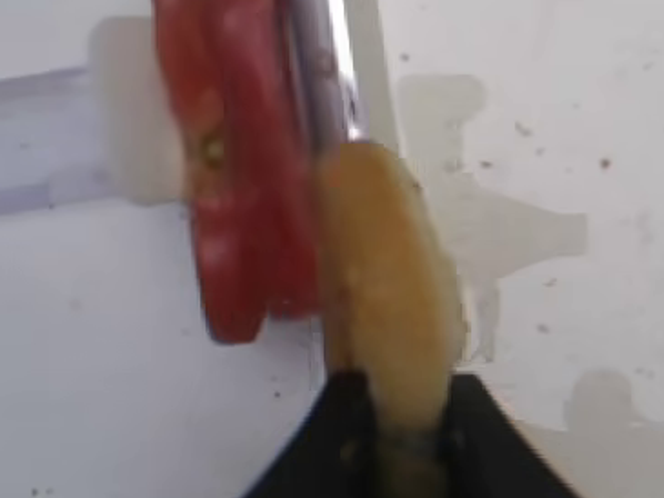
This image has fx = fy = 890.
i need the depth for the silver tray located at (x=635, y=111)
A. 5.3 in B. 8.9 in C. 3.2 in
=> B. 8.9 in
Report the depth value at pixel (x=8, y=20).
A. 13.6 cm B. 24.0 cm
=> B. 24.0 cm
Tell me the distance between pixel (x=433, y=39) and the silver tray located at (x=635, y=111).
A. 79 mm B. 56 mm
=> B. 56 mm
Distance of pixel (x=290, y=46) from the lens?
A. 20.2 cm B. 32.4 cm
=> A. 20.2 cm
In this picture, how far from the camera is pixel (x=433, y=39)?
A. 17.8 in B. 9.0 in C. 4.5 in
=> B. 9.0 in
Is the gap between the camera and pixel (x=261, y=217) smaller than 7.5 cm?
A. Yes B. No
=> B. No
